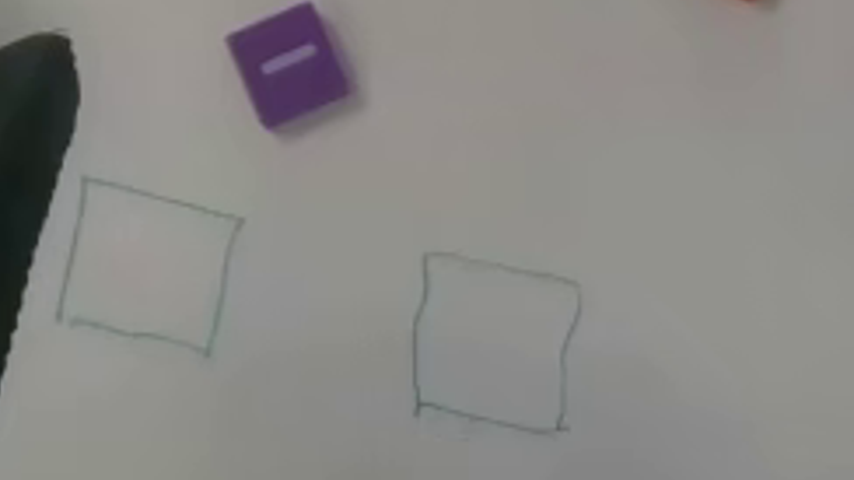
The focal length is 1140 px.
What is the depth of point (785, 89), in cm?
36.8
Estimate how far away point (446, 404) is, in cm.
35.3
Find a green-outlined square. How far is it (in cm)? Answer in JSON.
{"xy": [152, 243], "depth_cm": 36.0}
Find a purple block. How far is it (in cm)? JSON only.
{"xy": [285, 50], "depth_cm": 35.4}
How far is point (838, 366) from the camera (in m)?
0.354
